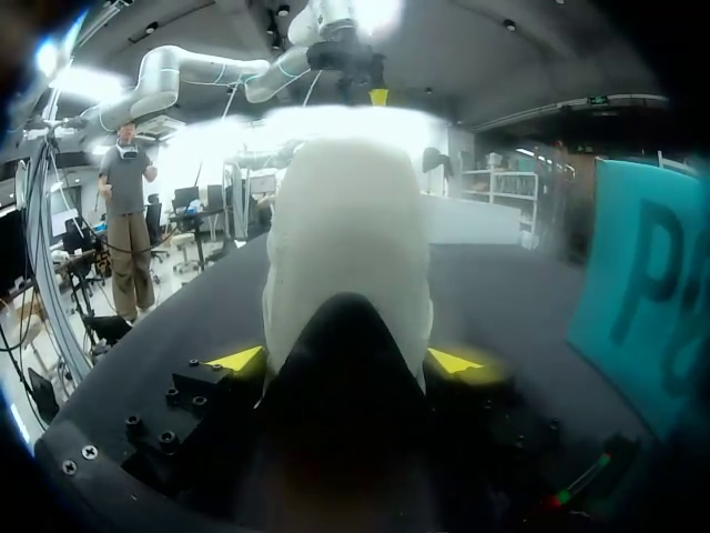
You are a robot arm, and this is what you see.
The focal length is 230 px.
Operator: From pixel x=237, y=315, how far is pixel x=318, y=292, in cm? Use a full sentence.
Robot: The actual distance between pixel x=237, y=315 and pixel x=318, y=292 is close to 14.6 centimeters.
Operator: Say the depth of pixel x=501, y=141. Report lengths in cm. Use a full sentence.
Robot: Pixel x=501, y=141 sits 354.0 centimeters from the camera.
Operator: What is the distance between the camera and pixel x=178, y=329, in cm? Use a full sentence.
Robot: The depth of pixel x=178, y=329 is 16.0 centimeters.
Operator: Give me the range from the camera to pixel x=220, y=333. Report lengths in cm. Use a full sentence.
Robot: Pixel x=220, y=333 has a depth from the camera of 16.1 centimeters.
